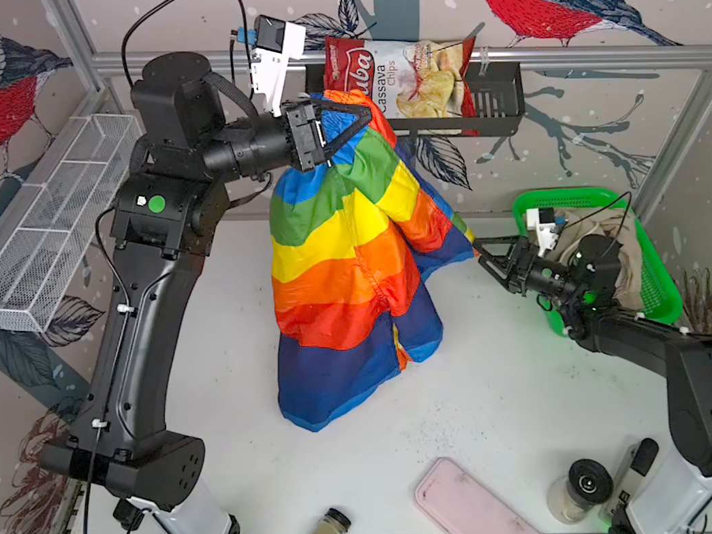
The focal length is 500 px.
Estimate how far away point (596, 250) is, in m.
0.733
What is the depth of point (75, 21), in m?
0.896
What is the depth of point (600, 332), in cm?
70.1
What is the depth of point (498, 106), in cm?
97.3
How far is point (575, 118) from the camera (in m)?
1.109
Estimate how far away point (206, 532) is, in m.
0.604
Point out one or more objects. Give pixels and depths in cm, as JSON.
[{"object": "white wire mesh shelf", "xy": [22, 288], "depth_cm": 71.2}]
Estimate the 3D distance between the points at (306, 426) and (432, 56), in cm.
67.1
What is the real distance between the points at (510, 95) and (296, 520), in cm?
85.3
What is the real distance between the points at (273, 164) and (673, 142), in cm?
98.8
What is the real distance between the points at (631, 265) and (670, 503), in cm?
53.6
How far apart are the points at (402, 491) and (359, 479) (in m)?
0.074
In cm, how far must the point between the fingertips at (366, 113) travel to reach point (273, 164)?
12.3
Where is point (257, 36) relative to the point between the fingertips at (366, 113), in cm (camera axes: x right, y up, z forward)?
-10.4, 5.4, -7.2
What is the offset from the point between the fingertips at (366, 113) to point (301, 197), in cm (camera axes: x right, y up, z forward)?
-8.3, -8.6, 6.9
